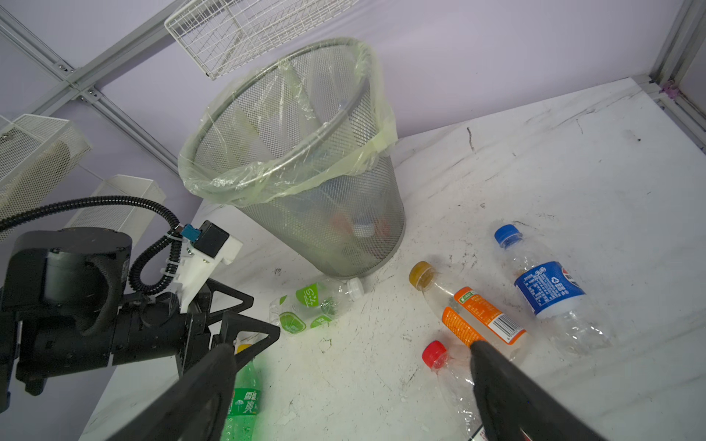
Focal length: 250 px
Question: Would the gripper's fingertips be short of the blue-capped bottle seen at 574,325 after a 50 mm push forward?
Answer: Yep

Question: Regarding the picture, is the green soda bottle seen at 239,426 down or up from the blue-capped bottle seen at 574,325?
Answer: Down

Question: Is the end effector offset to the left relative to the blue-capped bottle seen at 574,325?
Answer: Yep

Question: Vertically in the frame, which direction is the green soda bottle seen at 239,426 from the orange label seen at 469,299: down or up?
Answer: Down

